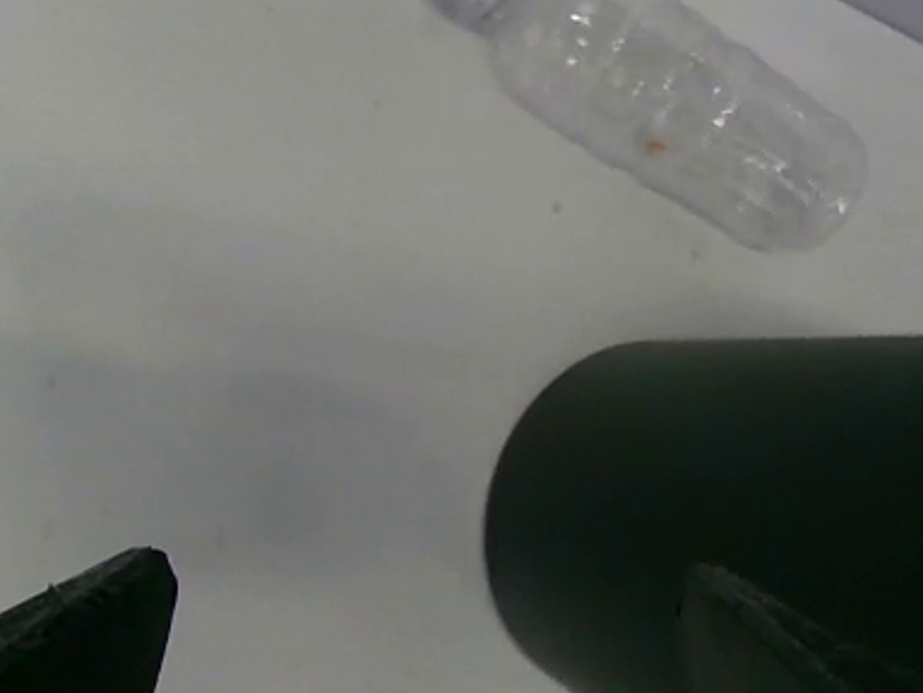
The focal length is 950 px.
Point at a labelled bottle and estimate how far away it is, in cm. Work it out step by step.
Location: (599, 49)
Opposite edges: (598, 155), (694, 11)
Size in the image = √((694 − 598)² + (155 − 11)²) = 173 px
Actual size ≈ 7.0 cm
Distance from the camera = focal length × actual size ÷ size in the image = 950 × 7.0 ÷ 173 = 38.4 cm
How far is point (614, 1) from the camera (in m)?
0.365
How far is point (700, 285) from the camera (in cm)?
46.0
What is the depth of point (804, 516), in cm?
24.9
